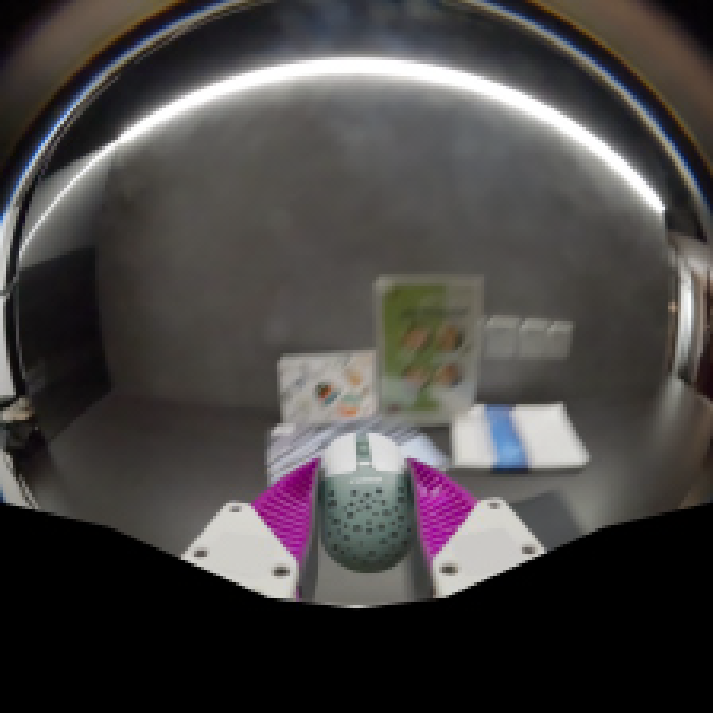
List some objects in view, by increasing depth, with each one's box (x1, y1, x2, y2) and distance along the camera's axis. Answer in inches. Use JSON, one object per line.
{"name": "white blue folded towel", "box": [452, 404, 589, 471], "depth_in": 19.4}
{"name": "green picture box", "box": [376, 274, 484, 427], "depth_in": 21.3}
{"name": "white wall socket", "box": [544, 321, 573, 360], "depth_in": 24.0}
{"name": "white wall socket", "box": [519, 318, 551, 360], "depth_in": 24.3}
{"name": "white wall socket", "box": [484, 315, 522, 360], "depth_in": 24.4}

